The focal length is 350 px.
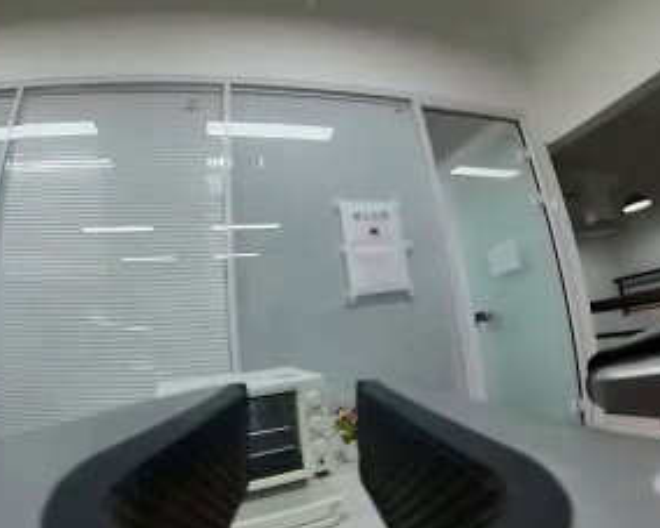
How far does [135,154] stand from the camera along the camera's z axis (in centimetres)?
138.3

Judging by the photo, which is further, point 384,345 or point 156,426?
point 384,345

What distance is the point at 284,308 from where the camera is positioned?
146.4 cm

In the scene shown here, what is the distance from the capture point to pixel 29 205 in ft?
3.920

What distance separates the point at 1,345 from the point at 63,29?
1649 mm

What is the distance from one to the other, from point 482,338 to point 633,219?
13.869 feet

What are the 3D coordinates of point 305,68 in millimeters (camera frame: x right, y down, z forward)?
(-125, -1065, 1723)

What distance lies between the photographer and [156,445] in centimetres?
7.0

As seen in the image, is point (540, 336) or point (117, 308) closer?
point (117, 308)

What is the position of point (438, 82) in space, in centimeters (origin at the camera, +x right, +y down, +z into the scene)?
(70.1, -113.2, 199.3)

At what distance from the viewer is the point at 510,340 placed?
2446mm

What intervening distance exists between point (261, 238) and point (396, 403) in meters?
1.428

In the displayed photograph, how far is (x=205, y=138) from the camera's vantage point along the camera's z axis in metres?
1.497

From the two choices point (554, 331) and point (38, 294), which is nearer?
point (38, 294)

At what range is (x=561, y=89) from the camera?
1.993 metres

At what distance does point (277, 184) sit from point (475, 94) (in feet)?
4.992

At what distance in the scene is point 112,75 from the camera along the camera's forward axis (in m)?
1.380

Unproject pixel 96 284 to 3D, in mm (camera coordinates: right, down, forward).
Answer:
(-930, 105, 1243)

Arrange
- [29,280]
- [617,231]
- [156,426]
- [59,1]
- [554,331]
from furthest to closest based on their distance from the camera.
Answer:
[617,231], [554,331], [59,1], [29,280], [156,426]

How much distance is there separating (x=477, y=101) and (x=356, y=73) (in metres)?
0.864

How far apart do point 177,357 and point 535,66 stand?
2927 millimetres

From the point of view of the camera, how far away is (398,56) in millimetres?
1942

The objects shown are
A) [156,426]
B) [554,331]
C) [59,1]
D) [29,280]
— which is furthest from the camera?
[554,331]
